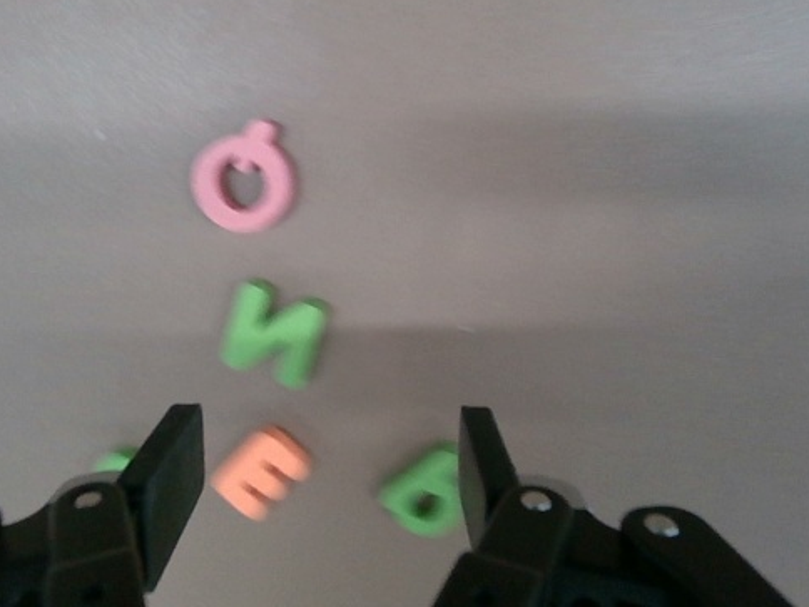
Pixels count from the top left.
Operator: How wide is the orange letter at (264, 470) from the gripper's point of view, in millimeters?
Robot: 35 millimeters
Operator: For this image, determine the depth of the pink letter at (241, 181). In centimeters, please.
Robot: 23 centimeters
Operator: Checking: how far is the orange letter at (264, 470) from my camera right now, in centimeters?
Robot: 24 centimeters
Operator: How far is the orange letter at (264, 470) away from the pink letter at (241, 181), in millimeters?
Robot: 105 millimeters
